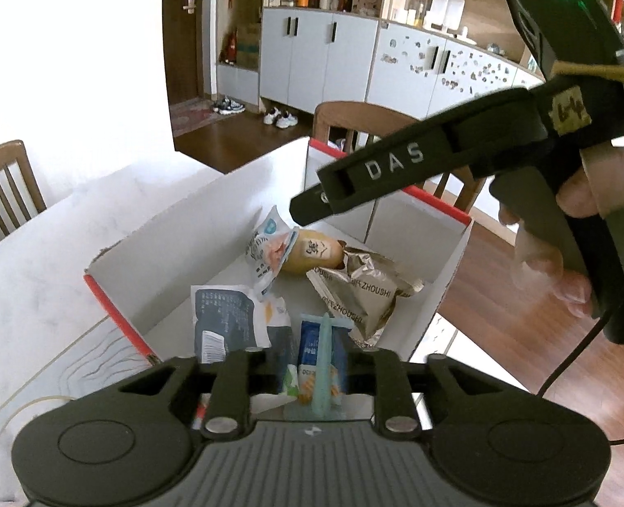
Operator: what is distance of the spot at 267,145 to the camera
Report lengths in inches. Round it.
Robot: 84 in.
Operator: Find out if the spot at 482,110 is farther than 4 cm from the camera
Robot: Yes.
